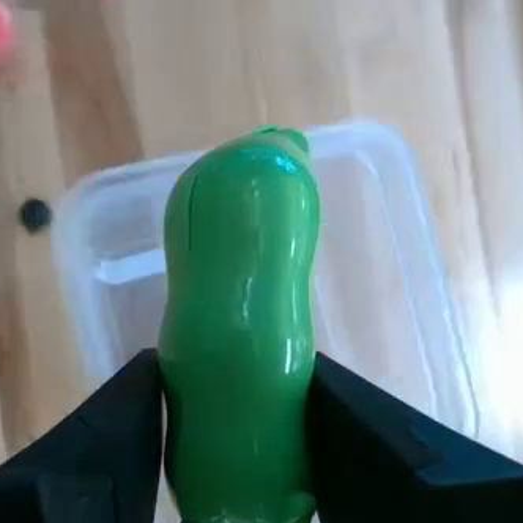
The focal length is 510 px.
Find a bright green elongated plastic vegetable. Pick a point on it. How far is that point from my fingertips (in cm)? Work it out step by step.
Where the fingertips would meet: pixel (236, 371), depth: about 10.9 cm
Bright green elongated plastic vegetable: pixel (237, 353), depth: about 8.8 cm
Ahead = object depth - fingertip depth = 8.8 - 10.9 = -2.1 cm
Right of the fingertips: about -0.2 cm
Down from the fingertips: about -0.7 cm
Total distance = sqrt(ahead^2 + right^2 + down^2) = sqrt((-2.1)^2 + (-0.2)^2 + (-0.7)^2) = 2.2 cm
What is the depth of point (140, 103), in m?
0.271
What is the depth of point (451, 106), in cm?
34.1
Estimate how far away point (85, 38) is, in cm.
26.3
